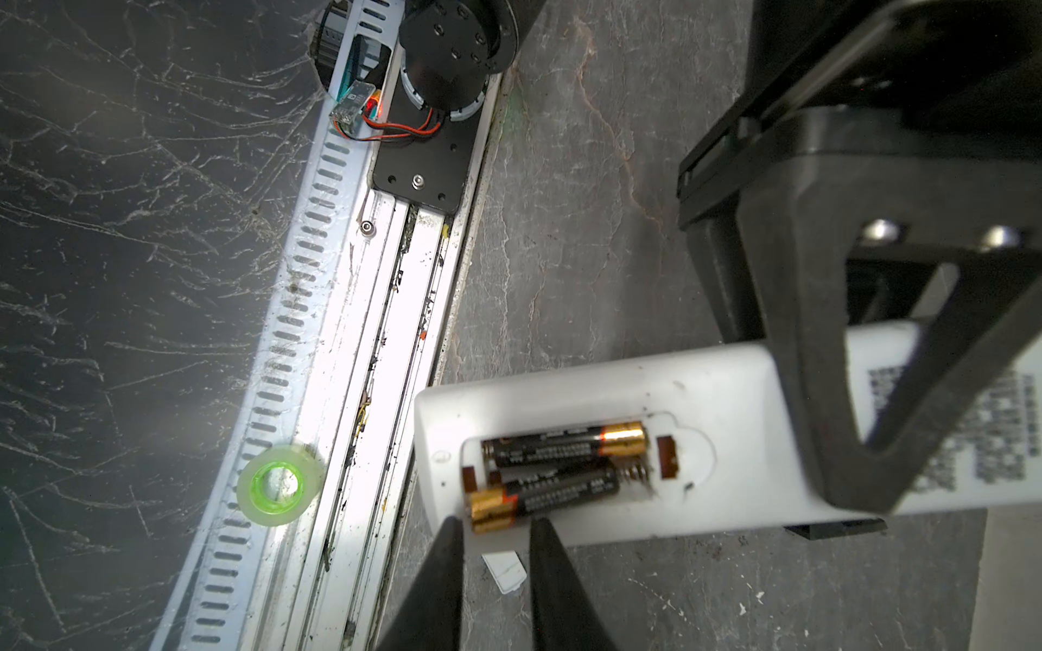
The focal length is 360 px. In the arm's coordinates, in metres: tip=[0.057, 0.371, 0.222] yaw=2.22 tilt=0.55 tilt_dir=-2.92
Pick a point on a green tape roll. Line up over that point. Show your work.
Green tape roll: at (273, 503)
Where the gripper would land: (431, 401)
Offset right in the picture ~ -0.113 m
Offset up in the picture ~ -0.063 m
Picture right, in the arm's axes = (cos(yaw), sin(yaw)) = (cos(2.22), sin(2.22)) = (-0.605, 0.797)
Picture up, in the arm's axes = (-sin(yaw), cos(yaw)) = (-0.797, -0.605)
Move = offset right * picture right + offset up * picture up = -0.113 * (-0.605, 0.797) + (-0.063) * (-0.797, -0.605) = (0.119, -0.052) m
Target = tip + move = (0.057, 0.371) + (0.119, -0.052) = (0.176, 0.319) m
Distance to move = sqrt(0.119**2 + (-0.052)**2) = 0.130 m
Lined up before moving (within 0.02 m)? 0.130 >= 0.02, so no
